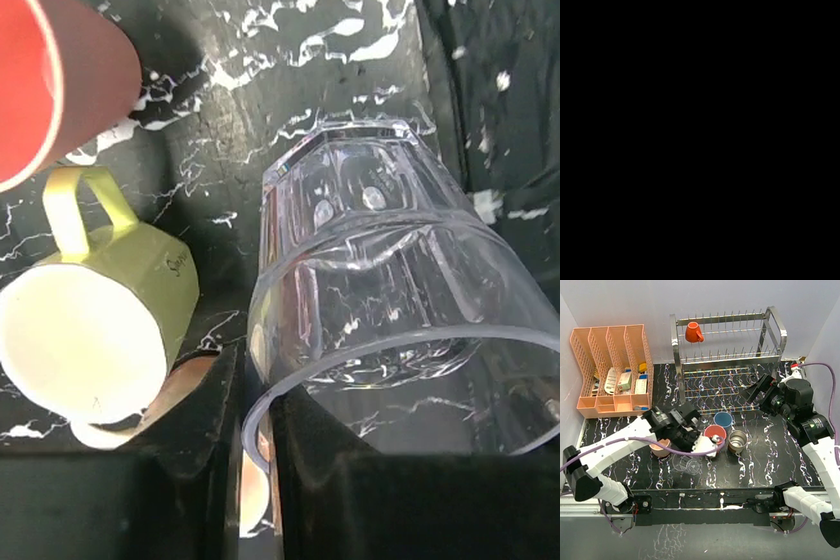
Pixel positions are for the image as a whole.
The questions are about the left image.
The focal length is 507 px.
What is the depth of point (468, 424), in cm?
15.2
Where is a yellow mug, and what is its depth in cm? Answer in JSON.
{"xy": [94, 338], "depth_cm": 23.1}
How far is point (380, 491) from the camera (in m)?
0.032
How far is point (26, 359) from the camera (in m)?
0.238
